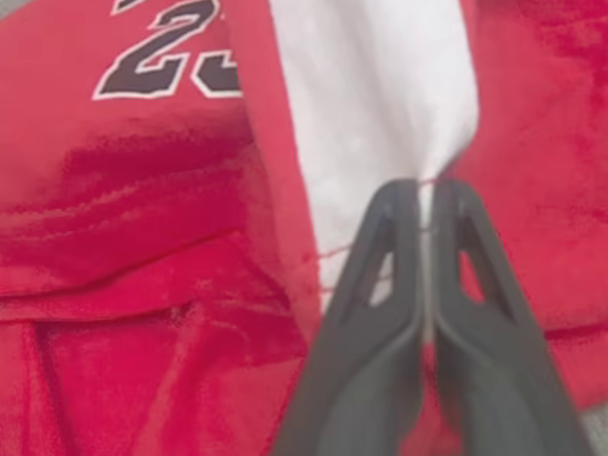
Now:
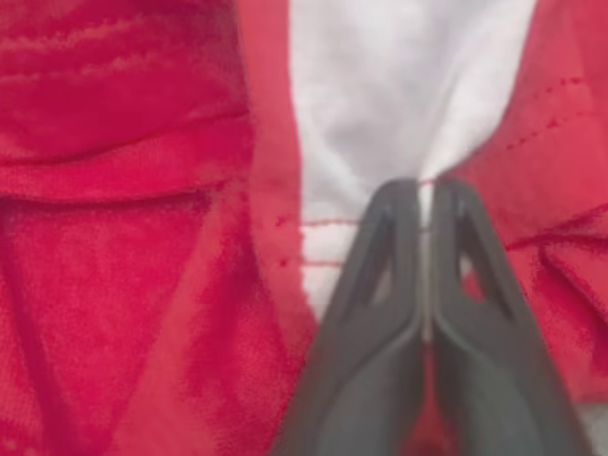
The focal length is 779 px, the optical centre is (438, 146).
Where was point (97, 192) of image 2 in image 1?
[99, 316]
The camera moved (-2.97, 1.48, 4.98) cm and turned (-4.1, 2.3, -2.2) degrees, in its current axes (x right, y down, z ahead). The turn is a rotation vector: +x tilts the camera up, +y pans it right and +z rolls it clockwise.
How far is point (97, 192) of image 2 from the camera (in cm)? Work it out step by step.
Match in image 1: (99, 316)
Lens distortion: small
Without the rotation = (99, 316) rotated by (4.1, -2.3, 2.2) degrees = (60, 247)
Shift in y = 247 − 192 = 55 px
Pixels from centre = 247 − 146 = 101 px
Depth = (focal length × move down − pixels from centre × move ahead) ÷ shift = (779 × 1.48 − 101 × 4.98) ÷ 55 = (1152.92 − 502.98) ÷ 55 = 649.94 ÷ 55 = 11.8 cm
